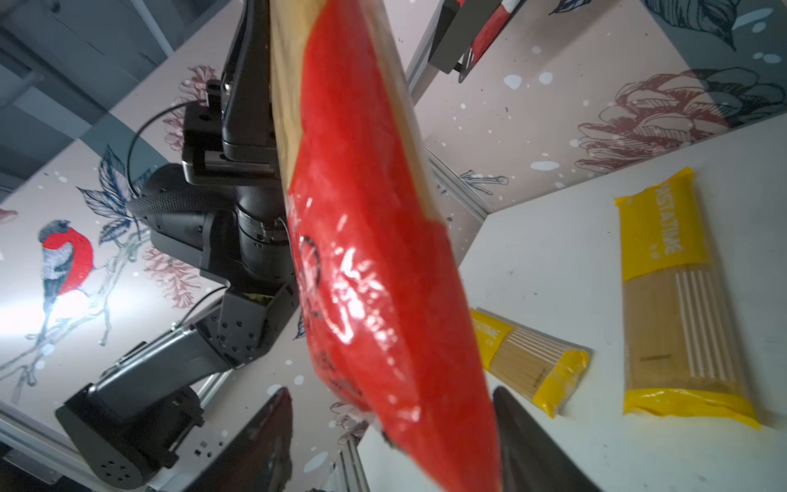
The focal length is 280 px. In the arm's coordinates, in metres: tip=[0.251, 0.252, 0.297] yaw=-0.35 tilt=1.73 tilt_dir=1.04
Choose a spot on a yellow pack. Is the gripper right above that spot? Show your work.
Yellow pack: pixel (684, 374)
Spot straight below the gripper: below the image
Offset right in the image ≈ 0.108 m
Offset up in the image ≈ 0.128 m
Image right, in the arm's axes = (cos(yaw), sin(yaw)) = (cos(-0.35), sin(-0.35)) = (0.939, -0.343)
Image up, in the arm's axes = (-sin(yaw), cos(yaw)) = (0.343, 0.939)
Move = offset right · image right + offset up · image up = 0.108 · (0.939, -0.343) + 0.128 · (0.343, 0.939) = (0.145, 0.083) m
New position = tip + move = (0.251, 0.252) + (0.145, 0.083) = (0.396, 0.335) m
Distance to move = √(0.145² + 0.083²) = 0.167 m
Lined up (within 0.02 m)? 0.167 ≥ 0.02, so no
